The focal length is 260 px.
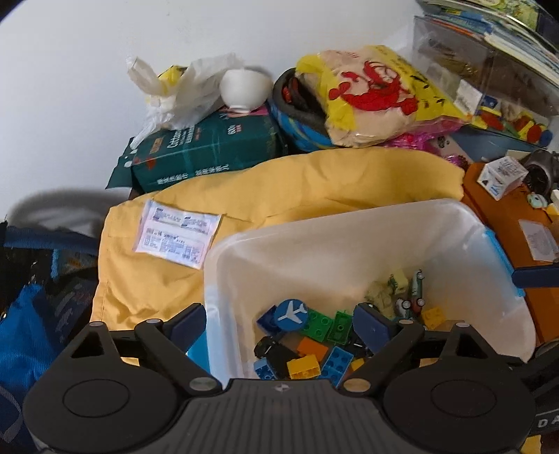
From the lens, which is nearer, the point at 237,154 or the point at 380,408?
the point at 380,408

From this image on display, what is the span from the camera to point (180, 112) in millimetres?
394

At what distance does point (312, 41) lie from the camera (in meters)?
0.413

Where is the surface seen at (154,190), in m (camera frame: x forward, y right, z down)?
(0.441, -0.233, -0.108)

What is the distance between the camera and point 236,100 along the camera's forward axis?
410 millimetres

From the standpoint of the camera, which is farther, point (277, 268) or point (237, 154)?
point (237, 154)

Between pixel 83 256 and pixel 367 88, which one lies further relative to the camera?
pixel 83 256

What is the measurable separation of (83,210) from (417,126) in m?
0.934

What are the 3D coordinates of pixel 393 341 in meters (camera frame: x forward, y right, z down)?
(0.080, 0.040, 0.033)

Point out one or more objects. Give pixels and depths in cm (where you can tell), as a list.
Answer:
- white wall [70,70]
- flat paper packet [180,238]: 35.8 cm

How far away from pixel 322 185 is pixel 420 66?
0.380 m

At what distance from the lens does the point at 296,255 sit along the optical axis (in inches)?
9.67

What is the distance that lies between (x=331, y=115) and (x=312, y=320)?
0.905ft

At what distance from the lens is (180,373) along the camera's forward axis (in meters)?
0.064

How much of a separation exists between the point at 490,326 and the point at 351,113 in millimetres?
320

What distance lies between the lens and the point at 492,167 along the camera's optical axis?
0.278m

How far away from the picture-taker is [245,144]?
1.321 ft

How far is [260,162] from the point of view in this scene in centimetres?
42.8
